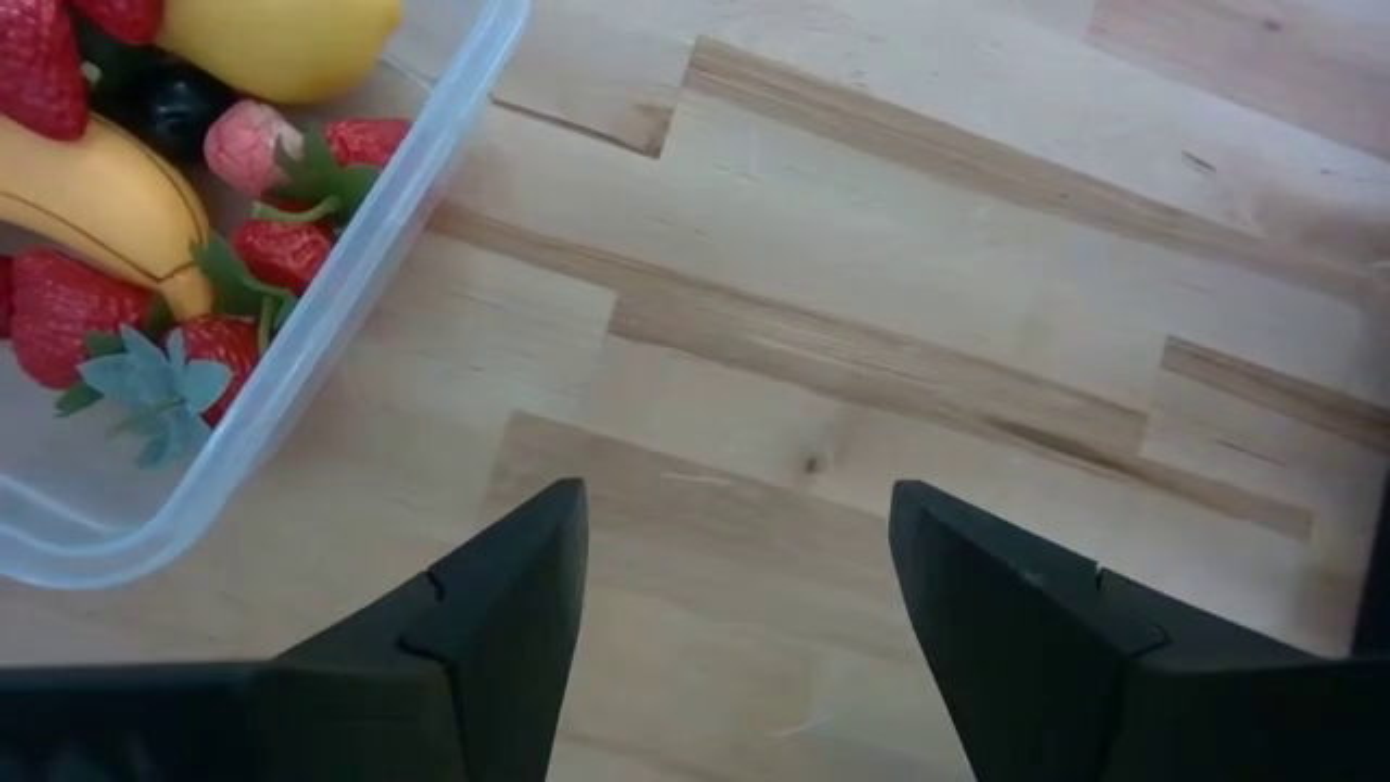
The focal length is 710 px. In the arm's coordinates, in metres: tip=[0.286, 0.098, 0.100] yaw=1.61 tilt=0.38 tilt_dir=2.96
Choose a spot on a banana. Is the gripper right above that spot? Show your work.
Banana: pixel (98, 207)
Spot straight below the gripper: (697, 456)
Error right in the image: about -0.151 m
Error up in the image: about 0.064 m
Image right, in the arm's axes = (cos(yaw), sin(yaw)) = (cos(1.61), sin(1.61)) = (-0.039, 0.999)
Image up, in the arm's axes = (-sin(yaw), cos(yaw)) = (-0.999, -0.039)
Move = error right * image right + error up * image up = -0.151 * (-0.039, 0.999) + 0.064 * (-0.999, -0.039) = (-0.058, -0.153) m
Goal = tip + move = (0.286, 0.098) + (-0.058, -0.153) = (0.228, -0.055) m
Length of the move = sqrt((-0.058)^2 + (-0.153)^2) = 0.164 m
Lined up (within 0.02 m)? 0.164 >= 0.02, so no
